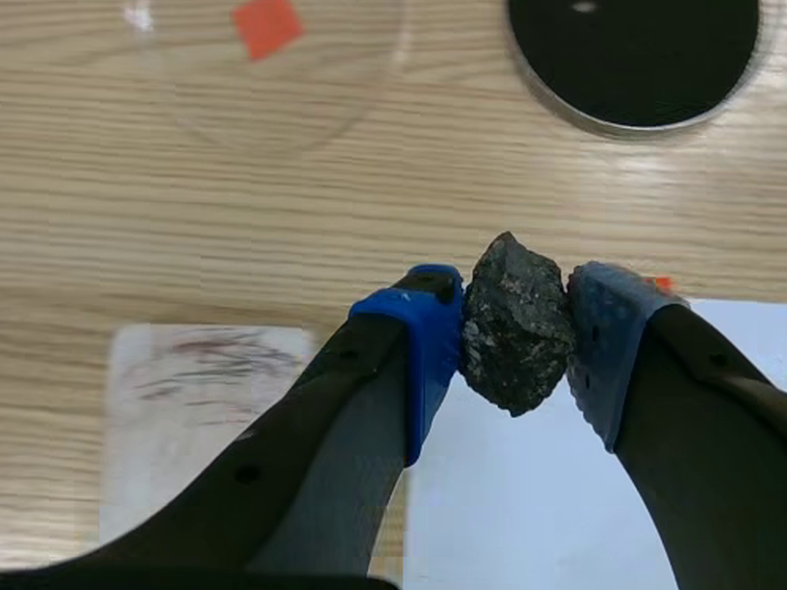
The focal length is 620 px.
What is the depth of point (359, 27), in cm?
21.5
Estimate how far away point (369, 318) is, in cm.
11.3
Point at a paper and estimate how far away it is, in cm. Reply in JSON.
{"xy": [517, 533], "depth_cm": 20.0}
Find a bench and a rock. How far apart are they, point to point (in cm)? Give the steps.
Bench: at (424, 201), depth ≈ 21.0 cm
Rock: at (512, 313), depth ≈ 12.1 cm
Difference in the image plane ≈ 4.1 cm
Depth difference = 21.0 - 12.1 = 8.9 cm
Straight-line distance = √(difference in the image plane² + depth difference²) = √(4.1² + 8.9²) = 9.8 cm
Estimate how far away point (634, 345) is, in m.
0.109
